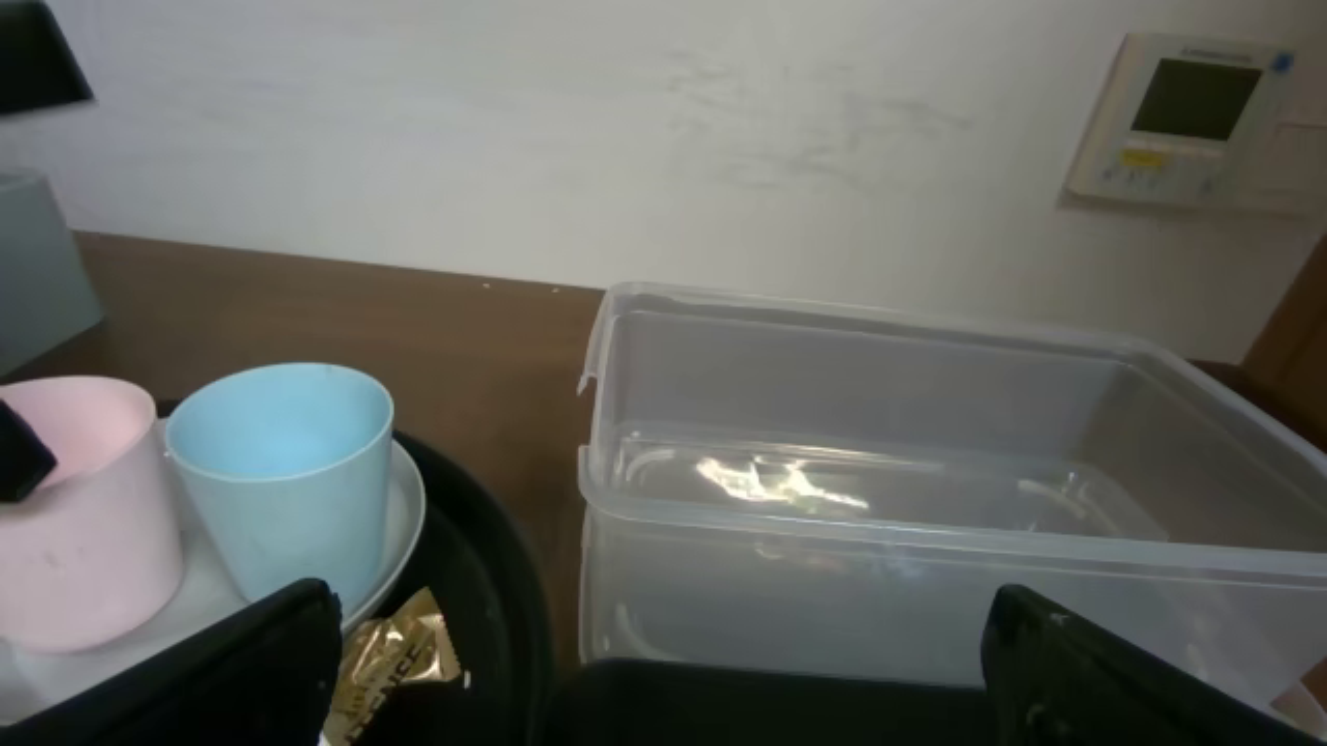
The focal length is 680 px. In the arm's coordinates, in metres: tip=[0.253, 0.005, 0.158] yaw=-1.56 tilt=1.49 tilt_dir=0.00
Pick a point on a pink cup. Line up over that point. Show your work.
Pink cup: at (90, 535)
Where the gripper would land: below the image
Offset right in the image ≈ -0.185 m
Offset up in the image ≈ 0.105 m
Image right, in the arm's axes = (cos(yaw), sin(yaw)) = (cos(-1.56), sin(-1.56)) = (0.011, -1.000)
Image up, in the arm's axes = (-sin(yaw), cos(yaw)) = (1.000, 0.011)
Move = offset right × image right + offset up × image up = -0.185 × (0.011, -1.000) + 0.105 × (1.000, 0.011) = (0.103, 0.186) m
Goal = tip + move = (0.253, 0.005) + (0.103, 0.186) = (0.356, 0.191) m
Length of the move = √(0.103² + 0.186²) = 0.213 m
Already lined up (within 0.02 m)? 0.213 ≥ 0.02, so no
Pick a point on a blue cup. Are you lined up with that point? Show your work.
Blue cup: at (278, 436)
Where the gripper would land: below the image
Offset right in the image ≈ -0.154 m
Offset up in the image ≈ 0.173 m
Image right, in the arm's axes = (cos(yaw), sin(yaw)) = (cos(-1.56), sin(-1.56)) = (0.011, -1.000)
Image up, in the arm's axes = (-sin(yaw), cos(yaw)) = (1.000, 0.011)
Move = offset right × image right + offset up × image up = -0.154 × (0.011, -1.000) + 0.173 × (1.000, 0.011) = (0.171, 0.156) m
Goal = tip + move = (0.253, 0.005) + (0.171, 0.156) = (0.424, 0.161) m
Length of the move = √(0.171² + 0.156²) = 0.231 m
Lined up (within 0.02 m)? 0.231 ≥ 0.02, so no
